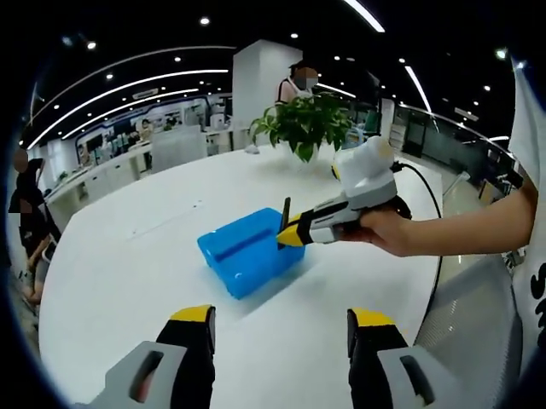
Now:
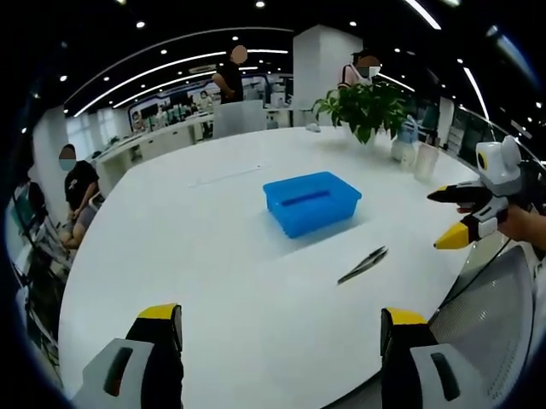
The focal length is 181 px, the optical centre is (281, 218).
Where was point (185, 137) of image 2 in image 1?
[127, 171]
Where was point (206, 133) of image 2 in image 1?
[148, 164]
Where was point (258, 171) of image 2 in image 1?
[196, 212]
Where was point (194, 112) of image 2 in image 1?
[136, 142]
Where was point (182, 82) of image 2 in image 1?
[126, 109]
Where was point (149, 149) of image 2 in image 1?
[94, 186]
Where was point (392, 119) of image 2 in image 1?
[335, 131]
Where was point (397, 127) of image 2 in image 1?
[341, 138]
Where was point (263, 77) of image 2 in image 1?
[203, 99]
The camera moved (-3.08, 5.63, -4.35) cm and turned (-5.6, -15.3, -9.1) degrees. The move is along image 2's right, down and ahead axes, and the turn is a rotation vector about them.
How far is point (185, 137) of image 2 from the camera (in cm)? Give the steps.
In image 1: (127, 171)
Lens distortion: too large to triangulate
Depth ≈ 197.4 cm
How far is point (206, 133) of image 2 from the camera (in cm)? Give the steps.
In image 1: (148, 164)
Lens distortion: too large to triangulate
Depth ≈ 323.6 cm
